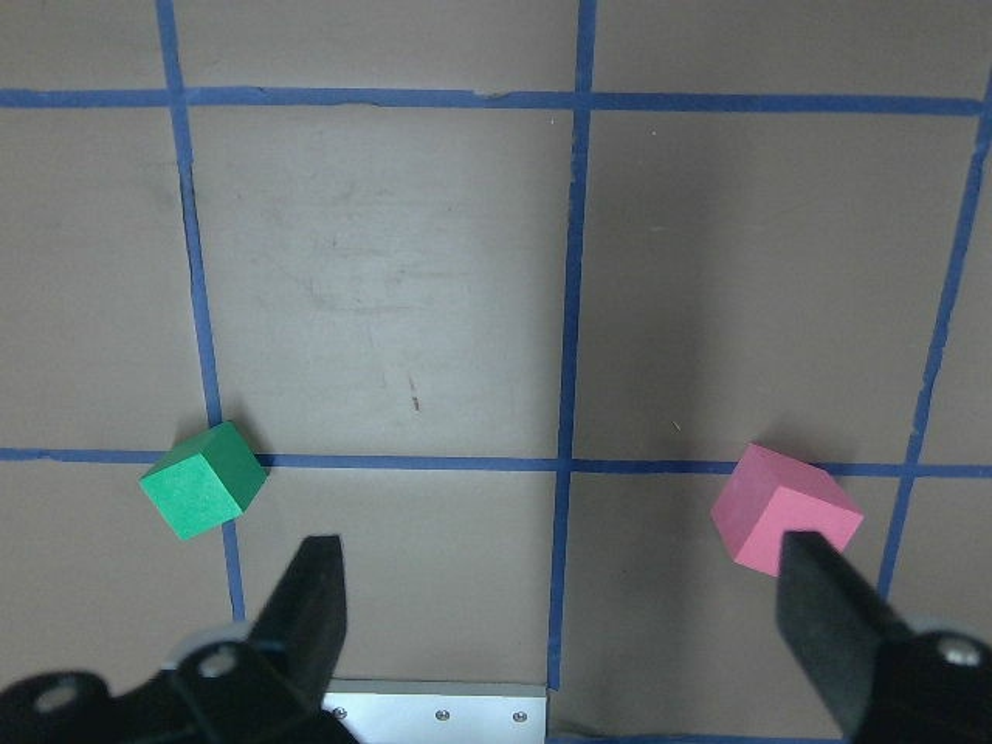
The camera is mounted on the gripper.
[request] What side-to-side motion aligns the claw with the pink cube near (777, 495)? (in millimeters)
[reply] 146 mm to the right
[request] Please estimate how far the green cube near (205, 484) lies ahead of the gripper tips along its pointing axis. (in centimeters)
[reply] about 27 cm
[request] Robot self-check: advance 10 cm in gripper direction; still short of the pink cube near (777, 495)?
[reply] yes
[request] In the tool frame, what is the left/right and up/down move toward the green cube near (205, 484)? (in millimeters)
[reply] 206 mm to the left, 91 mm down
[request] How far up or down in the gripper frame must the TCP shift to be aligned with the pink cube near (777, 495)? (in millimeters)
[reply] 95 mm down
